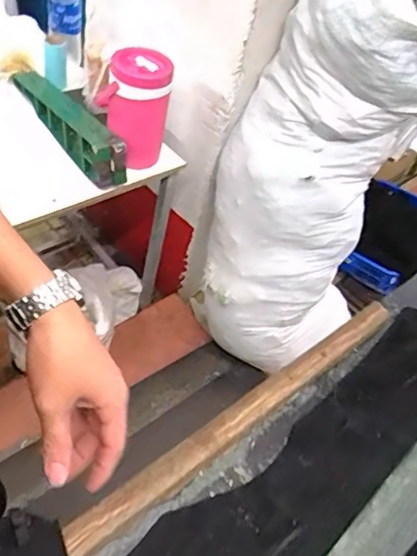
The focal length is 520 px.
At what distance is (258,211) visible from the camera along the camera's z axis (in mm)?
1298

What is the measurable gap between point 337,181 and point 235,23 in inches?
18.06

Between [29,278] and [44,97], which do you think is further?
[44,97]

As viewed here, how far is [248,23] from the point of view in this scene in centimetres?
118.2

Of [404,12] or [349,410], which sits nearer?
[349,410]

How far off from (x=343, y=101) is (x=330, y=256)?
1.310 feet

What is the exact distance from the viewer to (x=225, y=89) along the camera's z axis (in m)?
1.32

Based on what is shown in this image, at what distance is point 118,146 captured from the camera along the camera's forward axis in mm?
1110

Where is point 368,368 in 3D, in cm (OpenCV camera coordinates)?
(18.5, 10.4, 61.3)

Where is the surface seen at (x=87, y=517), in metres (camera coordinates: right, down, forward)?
(-0.100, 0.196, 0.450)

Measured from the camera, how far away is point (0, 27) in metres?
1.36

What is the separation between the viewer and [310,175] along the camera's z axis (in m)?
1.23

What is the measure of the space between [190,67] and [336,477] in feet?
3.79

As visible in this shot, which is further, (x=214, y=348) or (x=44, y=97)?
(x=214, y=348)

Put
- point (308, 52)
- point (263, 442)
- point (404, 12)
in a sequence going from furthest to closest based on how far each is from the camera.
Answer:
point (308, 52) → point (404, 12) → point (263, 442)

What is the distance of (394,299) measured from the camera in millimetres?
713

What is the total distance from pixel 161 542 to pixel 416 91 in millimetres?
1008

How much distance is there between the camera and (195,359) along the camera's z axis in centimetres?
164.5

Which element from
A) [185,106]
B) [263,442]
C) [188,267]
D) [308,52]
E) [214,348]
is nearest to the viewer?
[263,442]

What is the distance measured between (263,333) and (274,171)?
461 mm

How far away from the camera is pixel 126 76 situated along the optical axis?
3.499 ft

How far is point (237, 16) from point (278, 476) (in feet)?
3.49

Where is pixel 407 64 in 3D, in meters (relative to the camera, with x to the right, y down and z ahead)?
(0.404, -0.434, 1.015)
